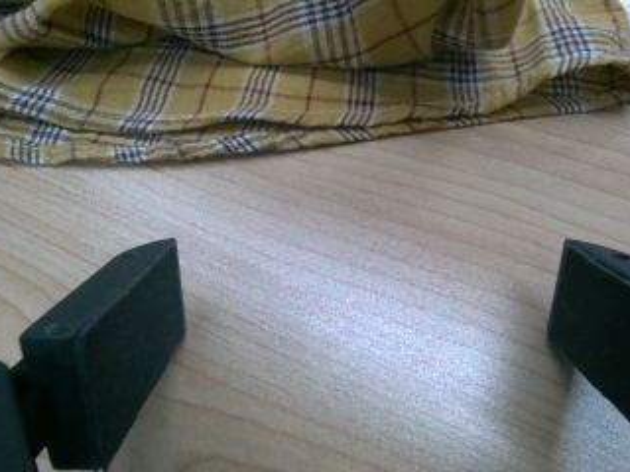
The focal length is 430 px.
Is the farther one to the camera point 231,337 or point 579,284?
point 231,337

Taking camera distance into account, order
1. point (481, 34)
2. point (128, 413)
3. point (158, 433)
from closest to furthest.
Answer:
point (128, 413) < point (158, 433) < point (481, 34)

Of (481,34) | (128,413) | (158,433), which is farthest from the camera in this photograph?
(481,34)

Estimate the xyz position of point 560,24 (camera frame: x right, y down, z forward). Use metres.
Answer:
(0.075, -0.064, 0.127)

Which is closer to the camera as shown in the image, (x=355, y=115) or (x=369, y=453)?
(x=369, y=453)

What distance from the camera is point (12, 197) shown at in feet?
0.40

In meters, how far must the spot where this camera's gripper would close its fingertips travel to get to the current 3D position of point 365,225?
0.009

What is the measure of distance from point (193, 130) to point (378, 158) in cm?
5.5

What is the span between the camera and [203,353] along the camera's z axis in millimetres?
100

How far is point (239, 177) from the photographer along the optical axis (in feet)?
0.40

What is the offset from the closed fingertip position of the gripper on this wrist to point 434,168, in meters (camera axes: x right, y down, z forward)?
(0.022, -0.026, 0.009)

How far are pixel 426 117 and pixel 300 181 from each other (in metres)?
0.04

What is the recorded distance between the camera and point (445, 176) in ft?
0.39

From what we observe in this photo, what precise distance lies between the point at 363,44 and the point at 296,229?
57mm

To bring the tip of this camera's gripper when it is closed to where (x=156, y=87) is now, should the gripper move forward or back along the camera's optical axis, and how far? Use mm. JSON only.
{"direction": "forward", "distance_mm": 21}

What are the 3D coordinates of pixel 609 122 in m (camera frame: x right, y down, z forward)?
(0.090, -0.035, 0.127)

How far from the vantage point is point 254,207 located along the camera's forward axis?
0.384ft

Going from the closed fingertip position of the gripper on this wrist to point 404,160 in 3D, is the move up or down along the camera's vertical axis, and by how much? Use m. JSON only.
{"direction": "up", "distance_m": 0.028}

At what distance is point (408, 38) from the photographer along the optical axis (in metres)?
0.12

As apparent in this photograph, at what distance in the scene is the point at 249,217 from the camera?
4.56 inches

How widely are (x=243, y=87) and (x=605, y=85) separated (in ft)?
0.36

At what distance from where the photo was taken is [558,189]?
11.7cm

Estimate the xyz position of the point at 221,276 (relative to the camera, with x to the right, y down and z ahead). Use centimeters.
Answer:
(-2.3, 1.0, 10.8)

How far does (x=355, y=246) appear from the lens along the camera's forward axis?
11.1 centimetres

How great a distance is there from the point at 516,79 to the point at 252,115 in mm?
79

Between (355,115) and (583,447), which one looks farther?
(355,115)

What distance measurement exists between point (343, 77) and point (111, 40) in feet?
0.24
